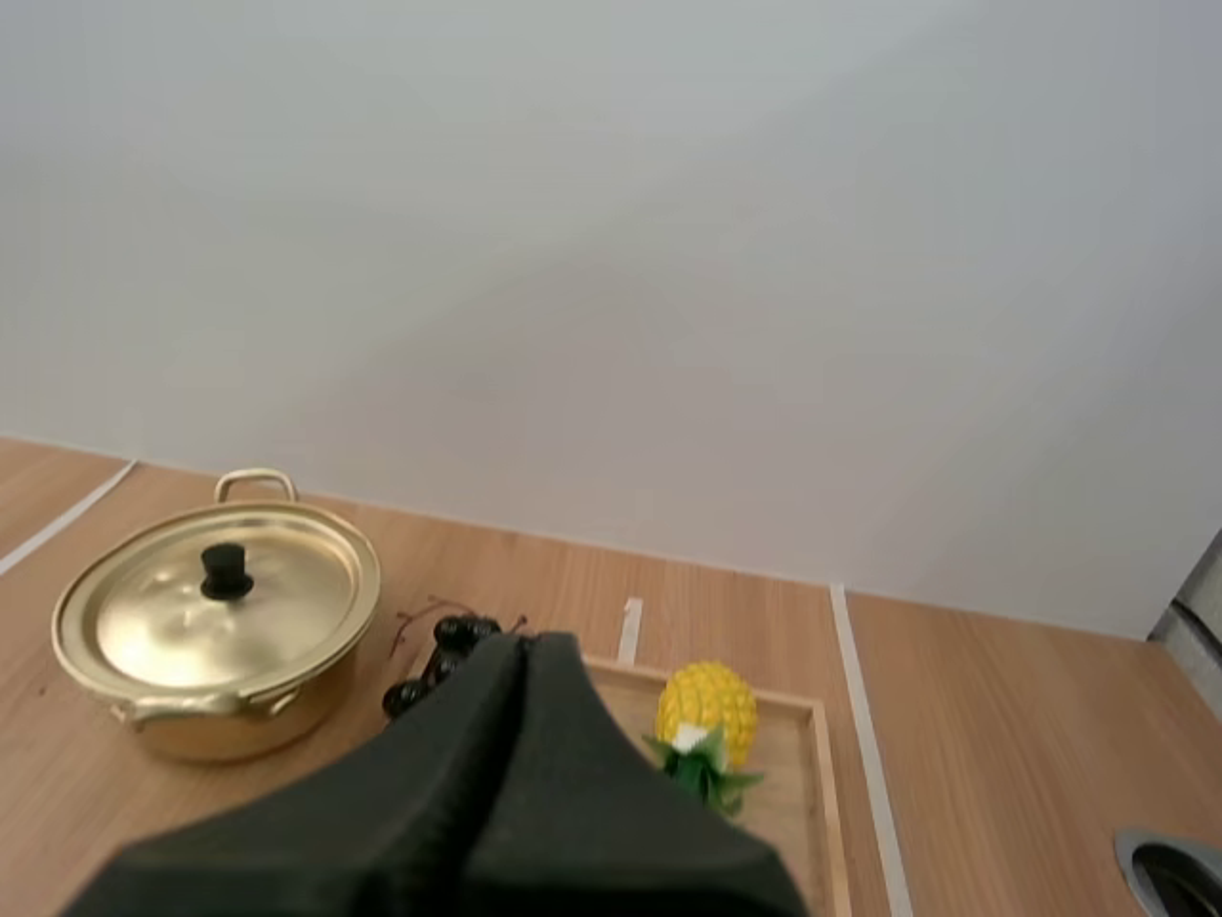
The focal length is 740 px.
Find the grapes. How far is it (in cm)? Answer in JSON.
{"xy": [438, 660], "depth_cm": 44.7}
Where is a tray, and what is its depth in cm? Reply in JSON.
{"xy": [793, 788], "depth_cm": 43.2}
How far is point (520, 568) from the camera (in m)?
0.587
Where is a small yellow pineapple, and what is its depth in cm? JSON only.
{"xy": [705, 713], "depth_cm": 40.1}
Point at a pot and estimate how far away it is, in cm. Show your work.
Position in the image: (216, 618)
Opposite edges: (122, 720), (342, 519)
Apparent span = sqrt((342 - 122)**2 + (720 - 519)**2) = 298 px
True span ~ 16.7 cm
Distance = focal length * true span / apparent span = 740 * 16.7 / 298 = 41.5 cm
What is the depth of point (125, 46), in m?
0.468
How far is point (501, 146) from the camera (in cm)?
47.1
